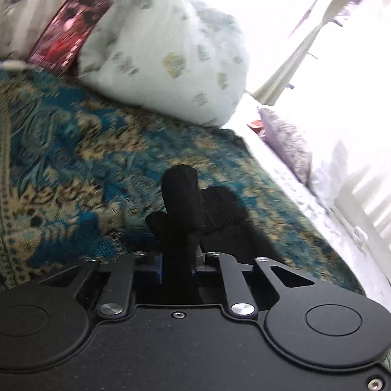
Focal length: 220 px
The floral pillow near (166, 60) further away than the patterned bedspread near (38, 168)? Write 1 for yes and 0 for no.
1
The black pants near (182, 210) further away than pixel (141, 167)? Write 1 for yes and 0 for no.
0
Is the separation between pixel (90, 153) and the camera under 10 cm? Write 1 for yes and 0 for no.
0
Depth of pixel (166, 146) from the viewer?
32.5 cm.
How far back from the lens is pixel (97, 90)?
24.6 cm.
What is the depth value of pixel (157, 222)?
14.2 cm.
